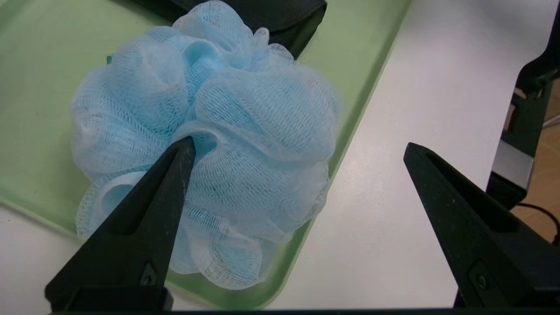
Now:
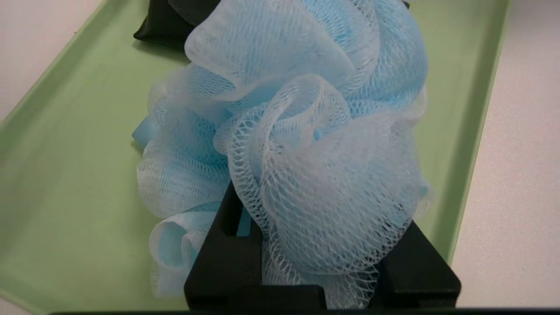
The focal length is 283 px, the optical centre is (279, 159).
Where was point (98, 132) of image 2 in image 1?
[57, 63]
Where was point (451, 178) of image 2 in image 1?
[343, 136]
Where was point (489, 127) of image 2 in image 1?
[378, 103]
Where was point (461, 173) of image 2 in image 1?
[351, 133]
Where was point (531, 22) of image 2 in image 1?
[425, 29]
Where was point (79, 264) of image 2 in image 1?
[37, 170]
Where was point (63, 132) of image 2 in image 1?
[20, 57]
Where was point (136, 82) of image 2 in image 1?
[95, 23]
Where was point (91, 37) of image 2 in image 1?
out of view
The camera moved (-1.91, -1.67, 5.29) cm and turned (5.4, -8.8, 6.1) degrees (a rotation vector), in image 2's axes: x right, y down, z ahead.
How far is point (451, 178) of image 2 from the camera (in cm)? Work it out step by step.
Same point in image 1: (343, 136)
Lens distortion: small
Without the rotation = (343, 136) rotated by (-5.4, 8.8, -6.1) degrees = (389, 153)
Shift in x = 389 - 451 = -62 px
Pixels from centre = 389 - 279 = 110 px
Depth = (focal length * move right - pixels from centre * move ahead) / shift = (283 * (-1.91) - 110 * 5.29) / (-62) = (-540.53 - 581.9) / (-62) = -1122.43 / (-62) = 18.1 cm
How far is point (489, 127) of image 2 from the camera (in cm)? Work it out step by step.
Same point in image 1: (378, 103)
Lens distortion: small
Without the rotation = (378, 103) rotated by (-5.4, 8.8, -6.1) degrees = (422, 114)
Shift in x = 422 - 489 = -67 px
Pixels from centre = 422 - 279 = 143 px
Depth = (focal length * move right - pixels from centre * move ahead) / shift = (283 * (-1.91) - 143 * 5.29) / (-67) = (-540.53 - 756.47) / (-67) = -1297 / (-67) = 19.4 cm
